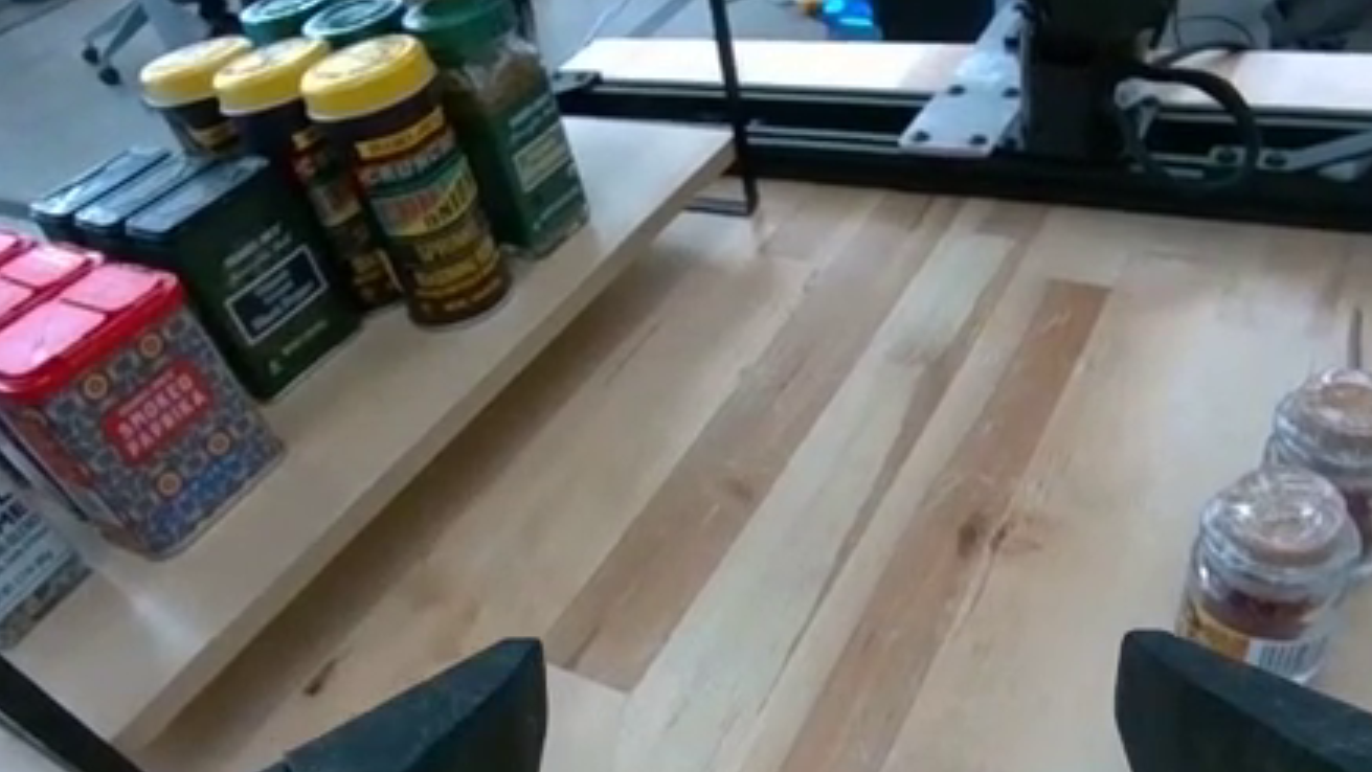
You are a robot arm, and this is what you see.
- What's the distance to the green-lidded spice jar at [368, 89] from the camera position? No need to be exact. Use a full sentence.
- The camera sees the green-lidded spice jar at [368, 89] at a depth of 15 inches.
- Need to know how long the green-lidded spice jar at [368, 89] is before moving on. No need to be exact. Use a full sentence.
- The maximum extent of the green-lidded spice jar at [368, 89] is roughly 4 inches.
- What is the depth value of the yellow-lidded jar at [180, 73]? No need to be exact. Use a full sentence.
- The yellow-lidded jar at [180, 73] is at a depth of 16 inches.
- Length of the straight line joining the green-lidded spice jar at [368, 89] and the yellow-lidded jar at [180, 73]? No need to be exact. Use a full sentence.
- From the green-lidded spice jar at [368, 89] to the yellow-lidded jar at [180, 73] it is 4 inches.
